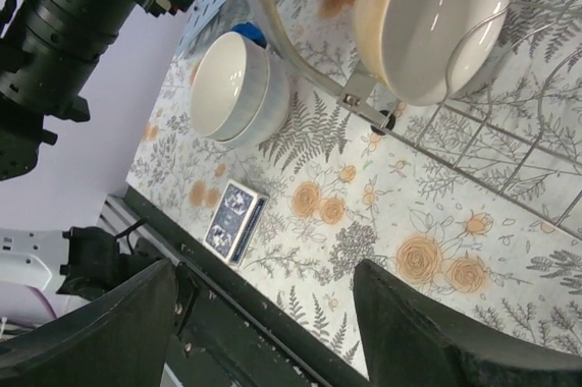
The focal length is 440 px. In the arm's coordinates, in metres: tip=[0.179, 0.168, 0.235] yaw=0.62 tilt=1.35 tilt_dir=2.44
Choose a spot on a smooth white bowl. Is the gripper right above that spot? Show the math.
Smooth white bowl: pixel (272, 115)
Spot straight below the gripper: (519, 317)
Gap right in the image: about -0.192 m
Gap up in the image: about 0.230 m
Image right, in the arm's axes = (cos(yaw), sin(yaw)) = (cos(0.62), sin(0.62)) = (0.814, 0.581)
Image up, in the arm's axes = (-sin(yaw), cos(yaw)) = (-0.581, 0.814)
Move = gap right * image right + gap up * image up = -0.192 * (0.814, 0.581) + 0.230 * (-0.581, 0.814) = (-0.290, 0.076) m
Target = tip + move = (0.179, 0.168) + (-0.290, 0.076) = (-0.111, 0.244) m
Length of the move = sqrt((-0.290)^2 + 0.076^2) = 0.300 m
Lined up (within 0.02 m)? 0.300 >= 0.02, so no
